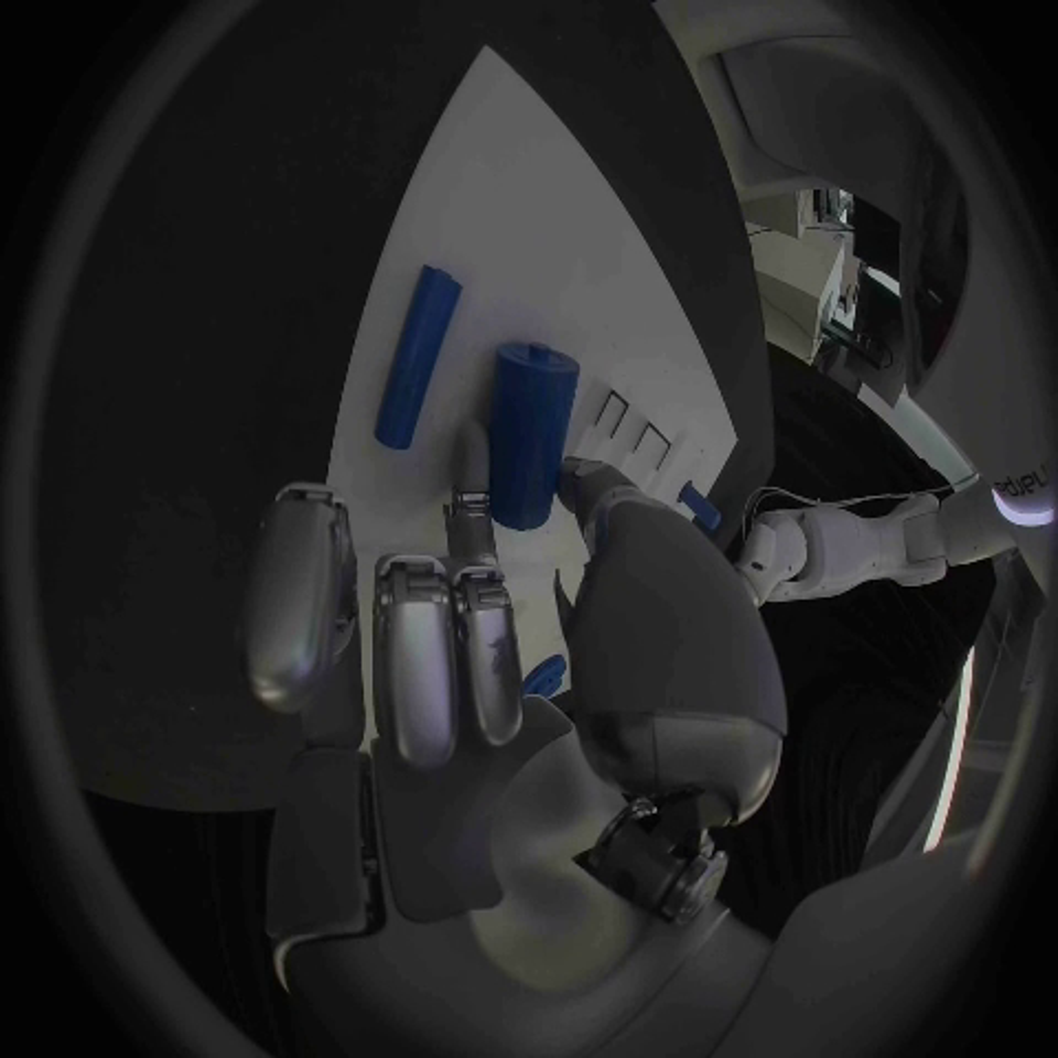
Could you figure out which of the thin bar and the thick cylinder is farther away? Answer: The thick cylinder.
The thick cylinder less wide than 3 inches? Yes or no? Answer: Yes.
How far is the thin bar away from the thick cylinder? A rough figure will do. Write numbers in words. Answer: Two inches.
